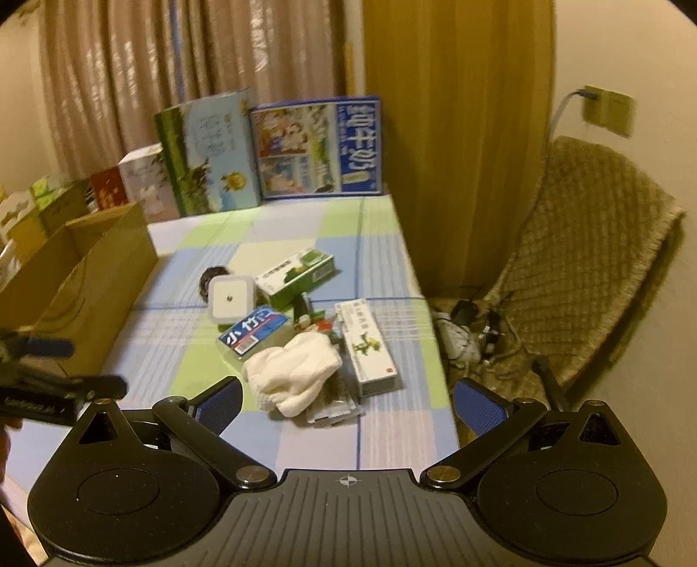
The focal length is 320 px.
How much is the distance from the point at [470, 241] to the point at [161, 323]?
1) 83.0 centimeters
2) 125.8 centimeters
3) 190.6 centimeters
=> 1) 83.0 centimeters
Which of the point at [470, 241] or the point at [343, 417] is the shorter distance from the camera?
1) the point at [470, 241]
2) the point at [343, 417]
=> 2) the point at [343, 417]
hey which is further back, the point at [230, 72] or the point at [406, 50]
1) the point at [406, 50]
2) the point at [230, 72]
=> 2) the point at [230, 72]
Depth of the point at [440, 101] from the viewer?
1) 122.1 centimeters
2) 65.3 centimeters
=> 2) 65.3 centimeters
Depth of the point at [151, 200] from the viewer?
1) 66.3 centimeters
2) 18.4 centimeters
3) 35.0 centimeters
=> 1) 66.3 centimeters
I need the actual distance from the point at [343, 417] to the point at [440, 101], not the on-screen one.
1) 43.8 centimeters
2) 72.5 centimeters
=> 2) 72.5 centimeters
